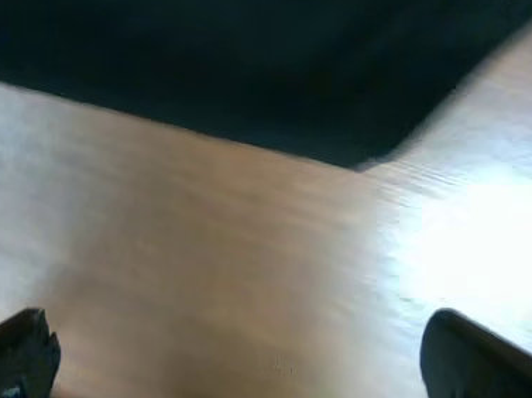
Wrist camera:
<question>How far to go forward till I'm level with the black fabric at 280,31? Tell me briefly.</question>
<answer>Roughly 84 millimeters.</answer>
<question>I'm trying to aim at the black fabric at 280,31 — tell me the sideways and up/down shift. Tell me briefly.</question>
<answer>14 millimeters right and 49 millimeters up, roughly.</answer>
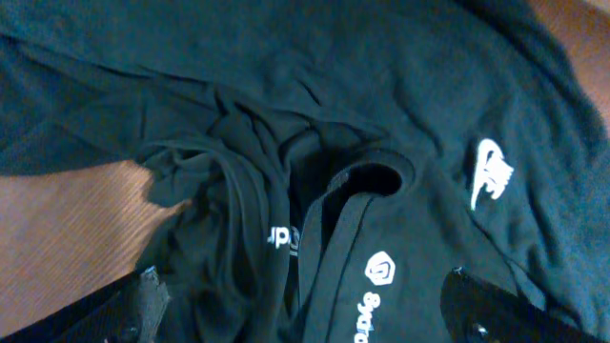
<question>How far to go forward till I'm level with the black fabric at 249,94? Tell me briefly.</question>
<answer>Roughly 140 millimeters.</answer>
<question>I'm trying to aim at the black fabric at 249,94 — tell me the sideways and up/down shift. Tell me briefly.</question>
<answer>37 millimeters left and 31 millimeters up, roughly.</answer>
